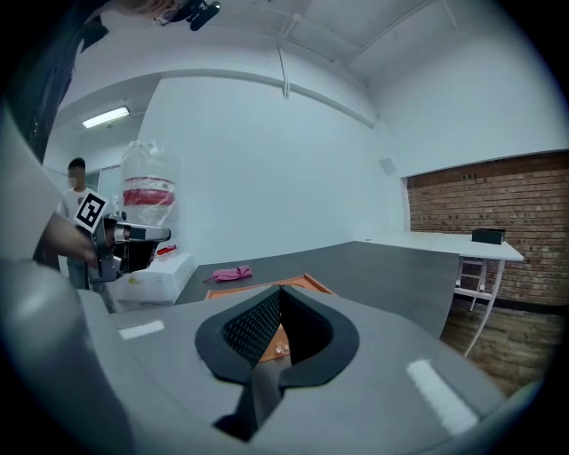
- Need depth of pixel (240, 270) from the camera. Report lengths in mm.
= 518
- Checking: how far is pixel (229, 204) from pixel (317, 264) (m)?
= 0.559
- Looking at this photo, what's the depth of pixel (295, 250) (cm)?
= 86.5
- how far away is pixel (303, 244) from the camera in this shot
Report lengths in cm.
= 88.7
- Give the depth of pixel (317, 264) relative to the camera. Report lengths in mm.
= 614
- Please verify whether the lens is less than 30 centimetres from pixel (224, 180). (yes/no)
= no
